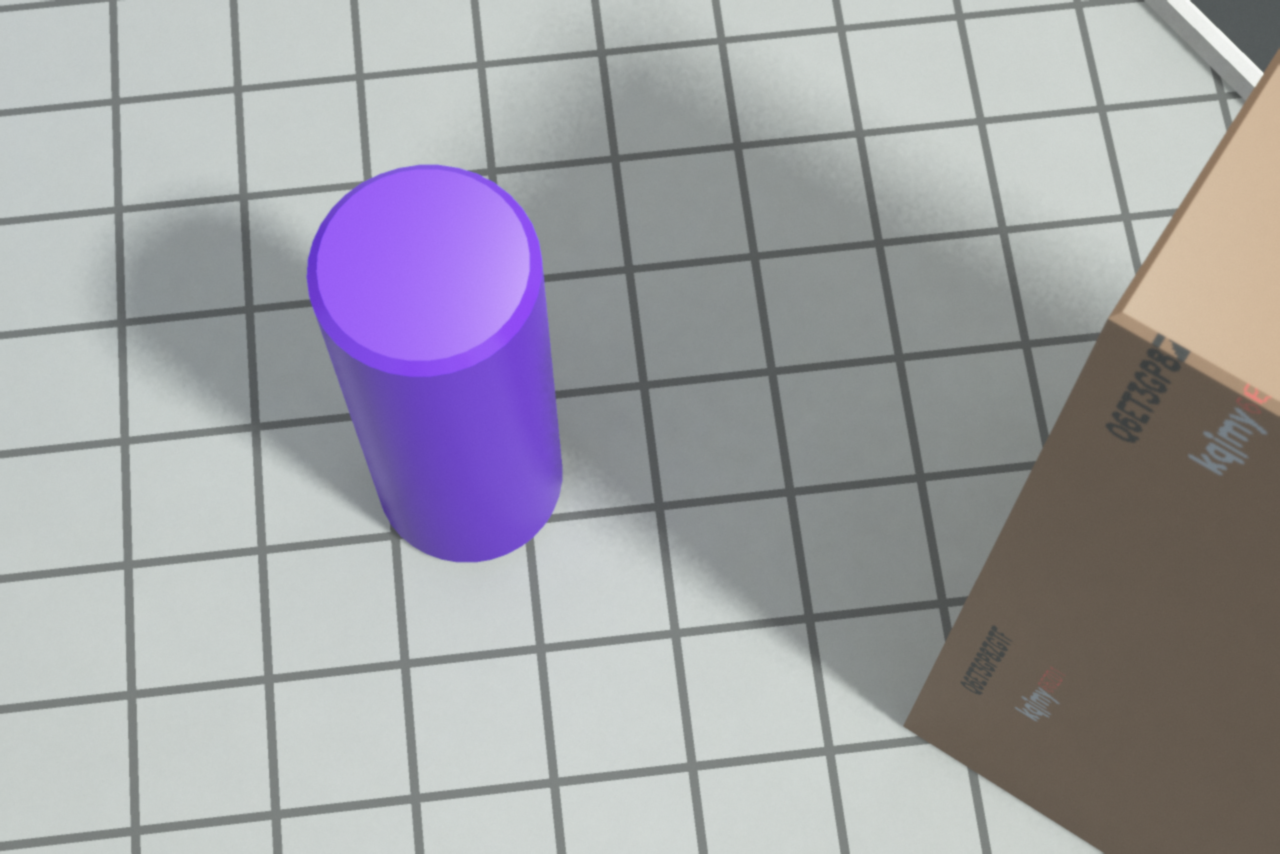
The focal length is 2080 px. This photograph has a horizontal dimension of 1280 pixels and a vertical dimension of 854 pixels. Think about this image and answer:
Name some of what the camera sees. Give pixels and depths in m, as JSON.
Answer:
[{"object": "cylinder", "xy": [443, 356], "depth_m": 0.255}]

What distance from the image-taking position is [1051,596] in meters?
0.237

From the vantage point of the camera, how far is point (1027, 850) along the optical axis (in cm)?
31.0

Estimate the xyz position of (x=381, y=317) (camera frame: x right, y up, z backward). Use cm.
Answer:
(-3.2, 1.4, -25.7)

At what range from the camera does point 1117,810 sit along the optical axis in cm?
28.8

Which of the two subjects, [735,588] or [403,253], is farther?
[735,588]

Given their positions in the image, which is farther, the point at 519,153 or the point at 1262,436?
the point at 519,153

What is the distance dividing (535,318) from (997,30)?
137 millimetres

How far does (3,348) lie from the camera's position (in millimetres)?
340

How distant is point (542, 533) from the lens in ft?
1.077

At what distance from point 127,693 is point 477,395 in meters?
0.091

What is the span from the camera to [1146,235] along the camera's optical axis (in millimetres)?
348

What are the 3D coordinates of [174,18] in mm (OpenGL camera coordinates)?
(-81, 71, -363)

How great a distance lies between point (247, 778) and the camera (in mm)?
314

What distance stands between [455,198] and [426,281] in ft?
0.040

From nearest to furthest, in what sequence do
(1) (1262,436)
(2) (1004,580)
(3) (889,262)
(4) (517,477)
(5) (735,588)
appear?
(1) (1262,436)
(2) (1004,580)
(4) (517,477)
(5) (735,588)
(3) (889,262)

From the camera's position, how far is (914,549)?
1.074 ft
